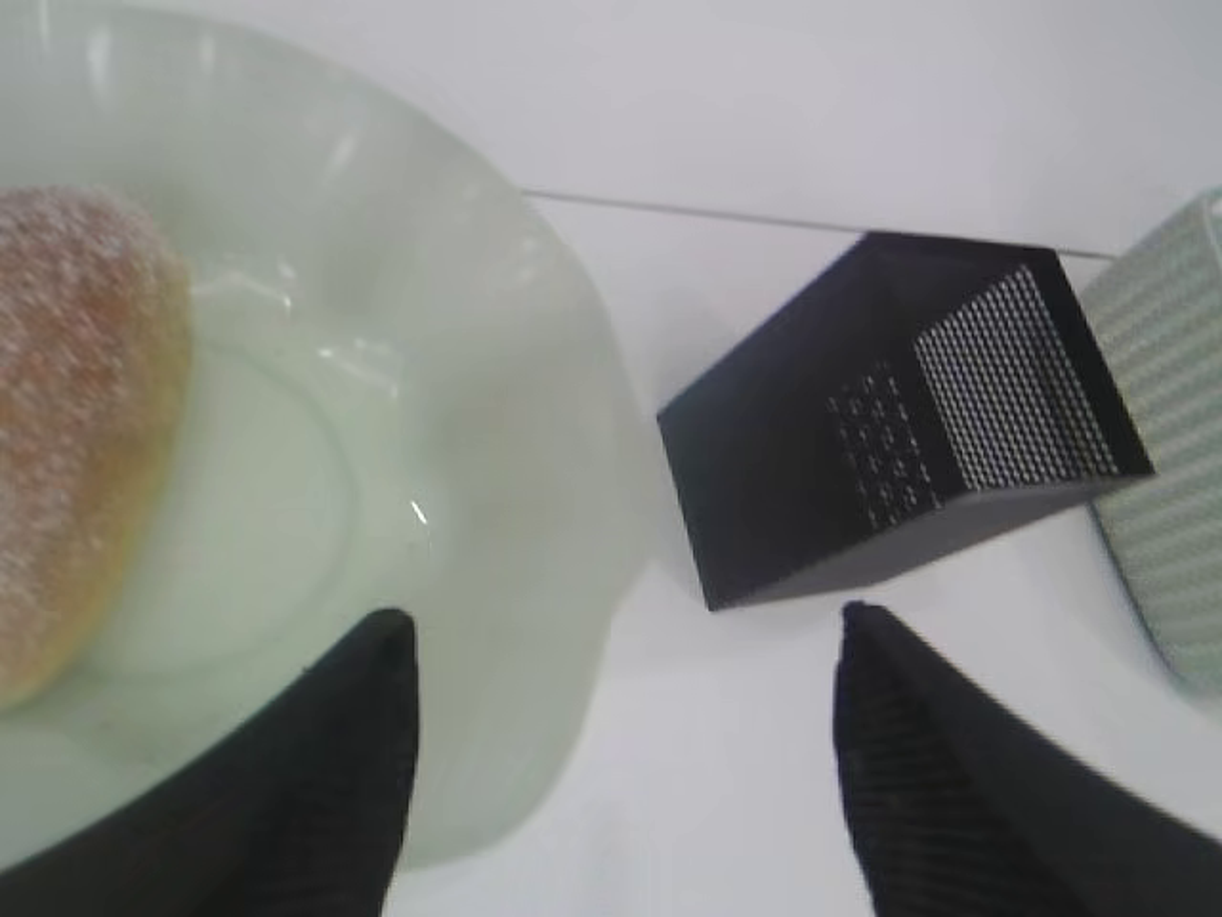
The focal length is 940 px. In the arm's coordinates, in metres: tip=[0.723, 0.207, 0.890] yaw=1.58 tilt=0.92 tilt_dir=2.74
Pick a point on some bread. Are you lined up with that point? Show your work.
Bread: pixel (96, 297)
Going straight down, the gripper lands at: (362, 769)
Gap right in the image: about -0.078 m
Gap up in the image: about 0.088 m
Image right, in the arm's axes = (cos(yaw), sin(yaw)) = (cos(1.58), sin(1.58)) = (-0.009, 1.000)
Image up, in the arm's axes = (-sin(yaw), cos(yaw)) = (-1.000, -0.009)
Move = gap right * image right + gap up * image up = -0.078 * (-0.009, 1.000) + 0.088 * (-1.000, -0.009) = (-0.087, -0.079) m
Target = tip + move = (0.723, 0.207) + (-0.087, -0.079) = (0.636, 0.128) m
Distance to move = sqrt((-0.087)^2 + (-0.079)^2) = 0.118 m
Lined up (within 0.02 m)? 0.118 >= 0.02, so no
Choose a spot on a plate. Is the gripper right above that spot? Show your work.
Plate: pixel (413, 428)
Going straight down, the gripper lands at: (362, 769)
Gap right in the image: about 0.002 m
Gap up in the image: about 0.090 m
Image right, in the arm's axes = (cos(yaw), sin(yaw)) = (cos(1.58), sin(1.58)) = (-0.009, 1.000)
Image up, in the arm's axes = (-sin(yaw), cos(yaw)) = (-1.000, -0.009)
Move = gap right * image right + gap up * image up = 0.002 * (-0.009, 1.000) + 0.090 * (-1.000, -0.009) = (-0.090, 0.001) m
Target = tip + move = (0.723, 0.207) + (-0.090, 0.001) = (0.633, 0.208) m
Distance to move = sqrt((-0.090)^2 + 0.001^2) = 0.090 m
Lined up (within 0.02 m)? 0.090 >= 0.02, so no
